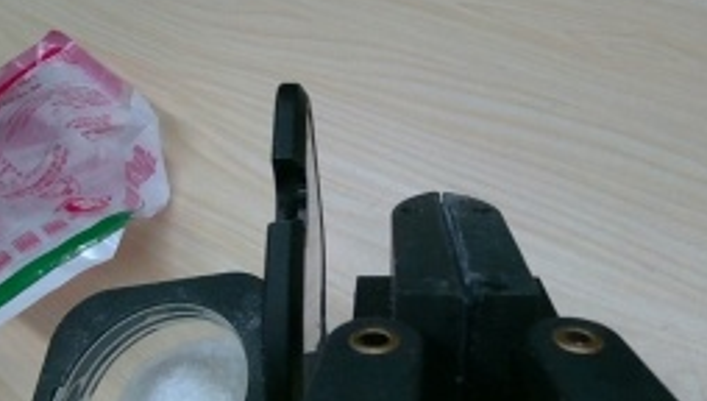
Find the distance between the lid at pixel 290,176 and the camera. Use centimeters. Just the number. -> 8.9
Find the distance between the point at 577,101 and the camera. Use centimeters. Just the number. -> 32.1
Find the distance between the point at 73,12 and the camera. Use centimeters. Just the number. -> 46.5
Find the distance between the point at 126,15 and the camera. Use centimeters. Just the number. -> 45.0
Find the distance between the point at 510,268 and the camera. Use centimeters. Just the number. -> 8.5
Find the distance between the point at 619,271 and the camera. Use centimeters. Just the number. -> 25.6
